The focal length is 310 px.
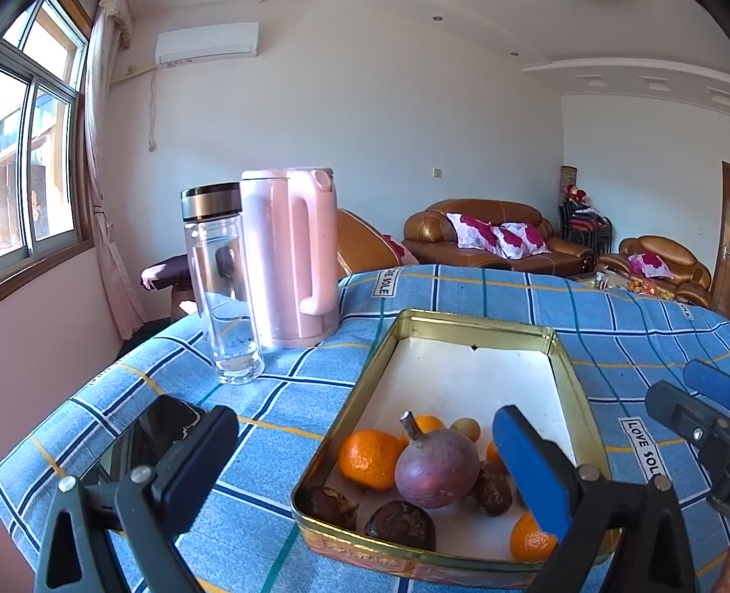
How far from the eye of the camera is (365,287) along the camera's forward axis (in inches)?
19.47

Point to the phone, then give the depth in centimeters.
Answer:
[157, 435], 21.6 centimeters

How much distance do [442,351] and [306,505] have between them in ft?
0.84

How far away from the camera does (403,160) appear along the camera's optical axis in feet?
8.62

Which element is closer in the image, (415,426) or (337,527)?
(337,527)

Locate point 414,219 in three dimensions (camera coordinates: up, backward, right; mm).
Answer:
(703, -2718, 448)

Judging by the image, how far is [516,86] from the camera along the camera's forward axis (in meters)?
2.87

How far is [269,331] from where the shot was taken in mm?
388

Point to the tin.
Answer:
(373,379)

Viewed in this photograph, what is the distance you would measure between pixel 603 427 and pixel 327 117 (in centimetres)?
262.7

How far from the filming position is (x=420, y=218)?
265.8 cm

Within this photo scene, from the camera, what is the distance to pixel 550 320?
40.9 cm

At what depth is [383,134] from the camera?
246.6 cm

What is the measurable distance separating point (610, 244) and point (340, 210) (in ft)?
12.56

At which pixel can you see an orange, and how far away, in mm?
(532, 538), 109 mm

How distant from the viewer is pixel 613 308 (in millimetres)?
388

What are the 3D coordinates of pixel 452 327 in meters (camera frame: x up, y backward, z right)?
(-0.037, -0.365, 0.108)

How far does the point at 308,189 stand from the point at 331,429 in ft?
0.73

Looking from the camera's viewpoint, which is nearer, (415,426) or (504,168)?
(415,426)

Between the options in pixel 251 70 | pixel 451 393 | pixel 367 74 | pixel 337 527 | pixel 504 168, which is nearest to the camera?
pixel 337 527
